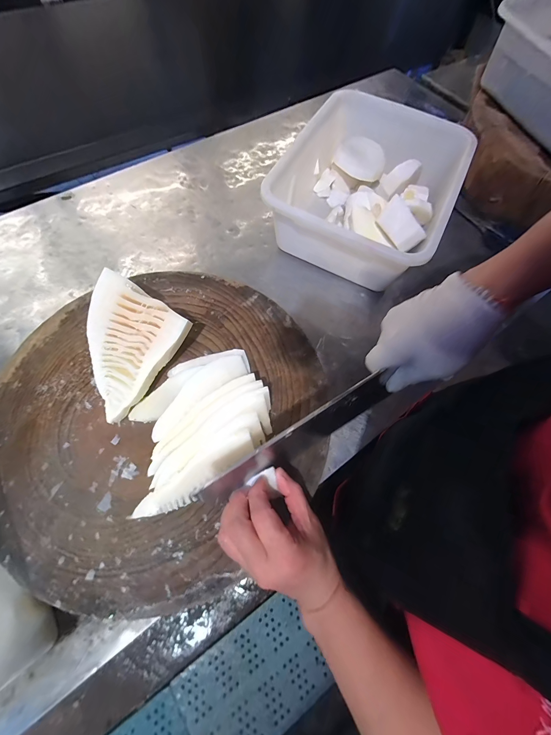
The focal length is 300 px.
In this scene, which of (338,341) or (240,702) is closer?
(338,341)

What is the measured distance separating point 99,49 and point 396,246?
128.6 cm

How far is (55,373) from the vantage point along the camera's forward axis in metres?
0.37

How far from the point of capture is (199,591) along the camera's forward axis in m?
0.29

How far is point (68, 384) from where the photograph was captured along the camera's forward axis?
36.8 centimetres

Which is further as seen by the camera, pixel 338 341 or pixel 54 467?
pixel 338 341

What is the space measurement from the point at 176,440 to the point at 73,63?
151.1cm

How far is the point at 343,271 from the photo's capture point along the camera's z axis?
564 millimetres

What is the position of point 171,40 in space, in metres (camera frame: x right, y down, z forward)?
(-0.321, -1.009, 0.915)

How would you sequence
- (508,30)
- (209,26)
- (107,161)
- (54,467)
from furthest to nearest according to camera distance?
1. (107,161)
2. (209,26)
3. (508,30)
4. (54,467)

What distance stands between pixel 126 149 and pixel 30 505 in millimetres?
1094

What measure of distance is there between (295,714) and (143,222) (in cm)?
140.9

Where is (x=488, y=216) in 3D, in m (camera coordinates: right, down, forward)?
(0.466, -0.329, 0.648)

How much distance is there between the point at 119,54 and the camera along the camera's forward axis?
1003mm

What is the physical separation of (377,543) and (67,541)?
0.31 metres

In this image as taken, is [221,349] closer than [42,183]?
Yes

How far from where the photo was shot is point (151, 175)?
2.227 ft

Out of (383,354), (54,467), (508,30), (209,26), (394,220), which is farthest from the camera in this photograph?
(209,26)

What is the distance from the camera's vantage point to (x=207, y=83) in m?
0.99

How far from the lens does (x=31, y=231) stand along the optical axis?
0.59 m

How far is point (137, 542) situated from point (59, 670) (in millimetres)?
211

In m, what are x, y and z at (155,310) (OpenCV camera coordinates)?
(-0.138, -0.066, 0.343)

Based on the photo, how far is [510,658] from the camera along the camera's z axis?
0.473 feet
